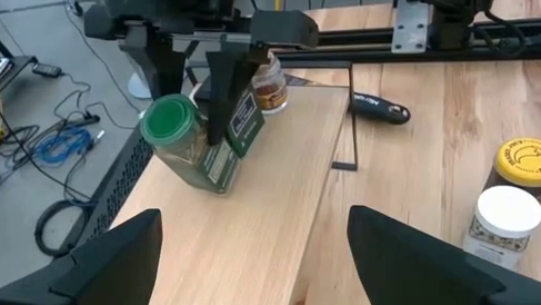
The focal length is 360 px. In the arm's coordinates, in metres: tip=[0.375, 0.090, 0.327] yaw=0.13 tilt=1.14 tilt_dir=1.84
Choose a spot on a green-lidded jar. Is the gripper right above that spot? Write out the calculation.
Green-lidded jar: pixel (191, 144)
Where the gripper would land: below the picture
Error right in the picture: about -0.064 m
Error up in the picture: about 0.141 m
Picture right, in the arm's axes = (cos(yaw), sin(yaw)) = (cos(0.13), sin(0.13)) = (0.992, 0.130)
Picture up, in the arm's axes = (-sin(yaw), cos(yaw)) = (-0.130, 0.992)
Move = error right * picture right + error up * picture up = -0.064 * (0.992, 0.130) + 0.141 * (-0.130, 0.992) = (-0.082, 0.132) m
New position = tip + move = (0.375, 0.090) + (-0.082, 0.132) = (0.293, 0.222) m
Length of the move = sqrt((-0.082)^2 + 0.132^2) = 0.155 m
Lined up (within 0.02 m)? 0.155 >= 0.02, so no
